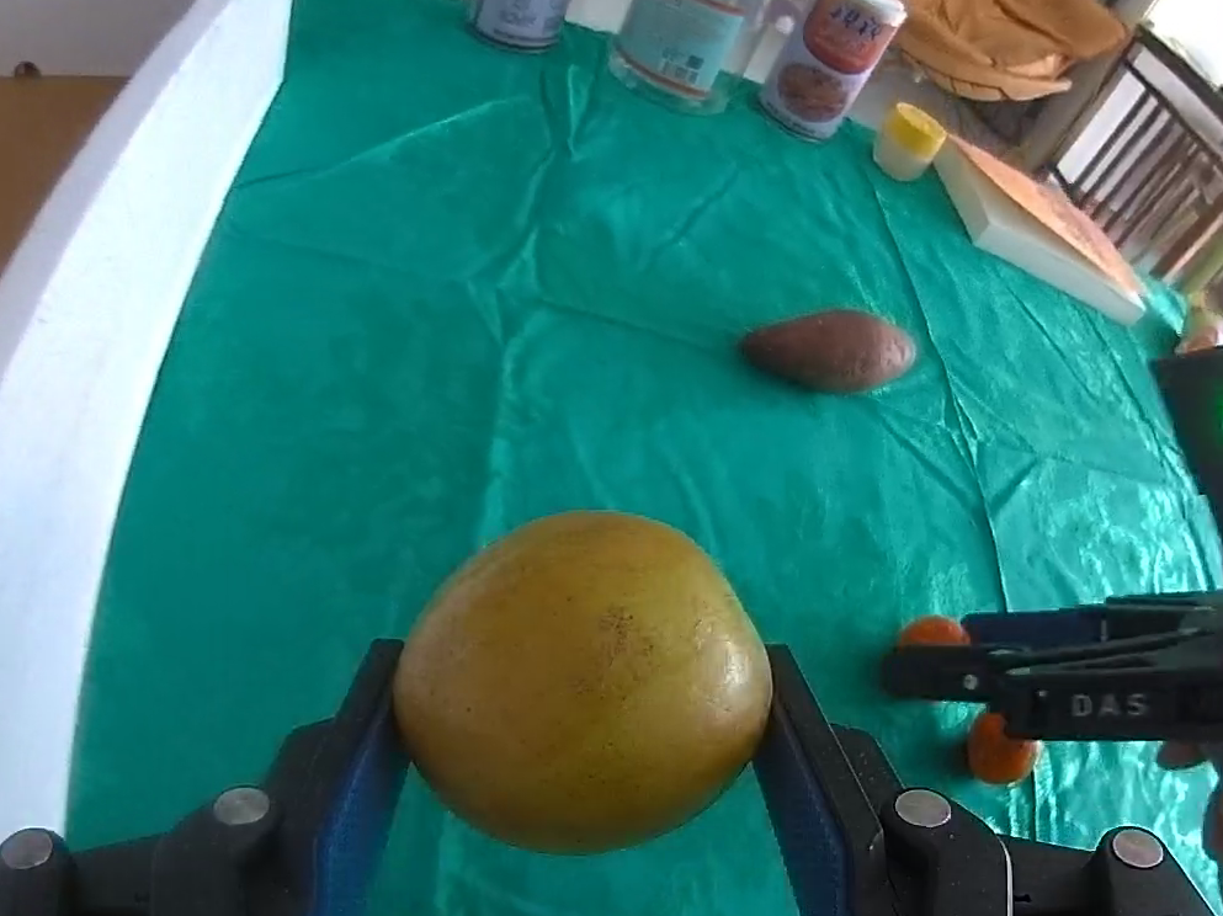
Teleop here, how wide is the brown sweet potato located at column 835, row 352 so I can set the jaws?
about 1.4 inches
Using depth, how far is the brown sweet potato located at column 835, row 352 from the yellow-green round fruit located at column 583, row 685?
about 10.5 inches
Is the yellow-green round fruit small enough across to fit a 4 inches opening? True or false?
true
